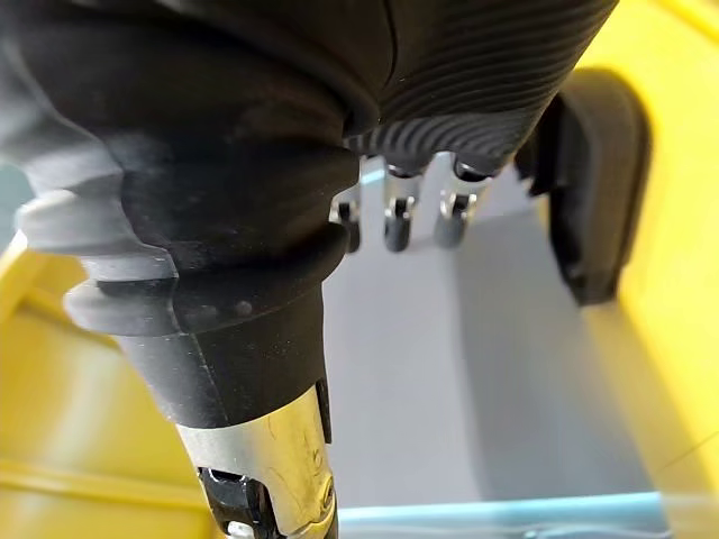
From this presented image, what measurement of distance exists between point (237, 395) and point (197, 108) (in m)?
0.055

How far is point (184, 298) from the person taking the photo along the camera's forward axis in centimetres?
5.8

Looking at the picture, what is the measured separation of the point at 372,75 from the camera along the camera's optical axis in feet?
0.209

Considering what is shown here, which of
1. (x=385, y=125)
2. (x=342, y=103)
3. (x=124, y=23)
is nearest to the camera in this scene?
(x=124, y=23)

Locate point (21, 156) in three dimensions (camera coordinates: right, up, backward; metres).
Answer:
(-0.052, 0.020, -0.052)

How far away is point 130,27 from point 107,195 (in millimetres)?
24

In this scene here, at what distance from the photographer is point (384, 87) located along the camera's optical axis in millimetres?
70

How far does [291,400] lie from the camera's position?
0.262 feet

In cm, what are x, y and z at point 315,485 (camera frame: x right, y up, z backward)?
(-1.0, -5.7, -9.4)

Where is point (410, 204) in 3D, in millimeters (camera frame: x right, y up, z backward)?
(31, 40, -177)

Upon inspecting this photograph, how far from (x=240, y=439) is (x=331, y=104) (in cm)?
7.5

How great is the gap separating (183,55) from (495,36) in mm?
59

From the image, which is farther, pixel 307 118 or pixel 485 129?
pixel 485 129

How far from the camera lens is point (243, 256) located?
6.2cm

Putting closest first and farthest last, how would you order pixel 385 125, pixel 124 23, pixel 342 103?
pixel 124 23 → pixel 342 103 → pixel 385 125

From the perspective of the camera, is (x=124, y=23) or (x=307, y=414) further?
(x=307, y=414)

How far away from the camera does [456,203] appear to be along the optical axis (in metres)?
0.170

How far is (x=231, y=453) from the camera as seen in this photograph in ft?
0.267

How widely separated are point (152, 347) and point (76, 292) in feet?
0.056

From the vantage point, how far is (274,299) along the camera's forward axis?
62 millimetres

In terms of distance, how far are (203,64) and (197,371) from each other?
0.177 ft

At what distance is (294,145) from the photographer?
0.192 feet
